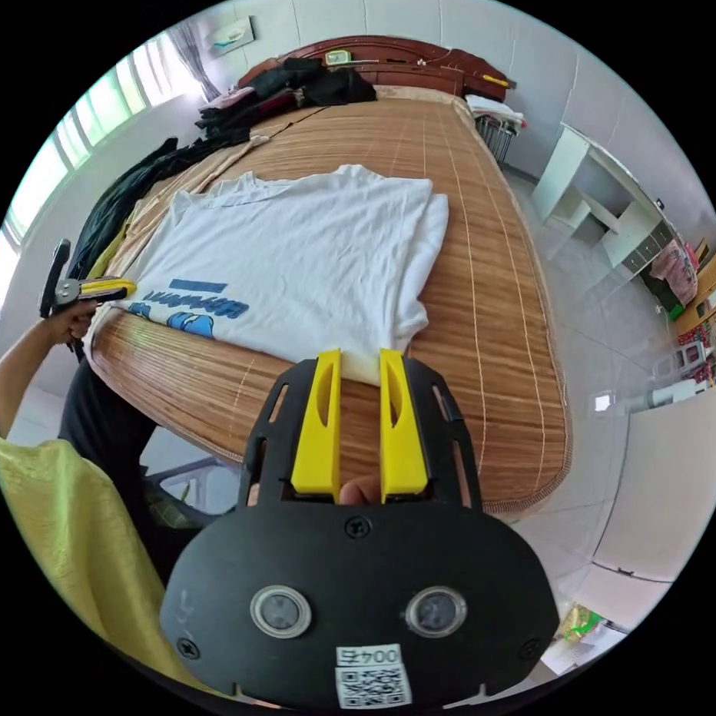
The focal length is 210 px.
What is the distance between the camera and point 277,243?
0.38m

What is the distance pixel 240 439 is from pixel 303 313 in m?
0.19

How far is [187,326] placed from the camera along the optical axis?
0.28 meters

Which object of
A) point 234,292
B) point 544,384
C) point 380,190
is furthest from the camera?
point 380,190

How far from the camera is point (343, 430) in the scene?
217mm

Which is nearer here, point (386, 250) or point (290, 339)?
point (290, 339)

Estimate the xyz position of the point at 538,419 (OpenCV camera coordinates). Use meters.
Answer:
(0.238, 0.080, 0.215)

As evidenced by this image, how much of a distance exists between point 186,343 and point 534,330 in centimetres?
56.1

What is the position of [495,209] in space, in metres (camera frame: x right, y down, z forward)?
(0.338, -0.372, 0.391)

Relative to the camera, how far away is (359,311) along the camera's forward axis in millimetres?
287

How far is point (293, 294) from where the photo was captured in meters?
0.32

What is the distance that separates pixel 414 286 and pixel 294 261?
0.21m

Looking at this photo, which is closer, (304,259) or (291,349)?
(291,349)

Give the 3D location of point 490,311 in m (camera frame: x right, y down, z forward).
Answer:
(0.210, -0.075, 0.297)

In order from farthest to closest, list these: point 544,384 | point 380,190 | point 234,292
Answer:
point 380,190 → point 234,292 → point 544,384

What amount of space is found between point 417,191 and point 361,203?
126 millimetres

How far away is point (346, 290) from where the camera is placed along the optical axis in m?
0.31

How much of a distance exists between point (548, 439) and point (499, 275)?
285 millimetres

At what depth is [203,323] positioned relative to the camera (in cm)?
27.2

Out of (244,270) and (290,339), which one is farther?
(244,270)

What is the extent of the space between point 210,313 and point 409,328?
11.89 inches

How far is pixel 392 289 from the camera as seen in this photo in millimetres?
299

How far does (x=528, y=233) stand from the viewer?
1.221 ft
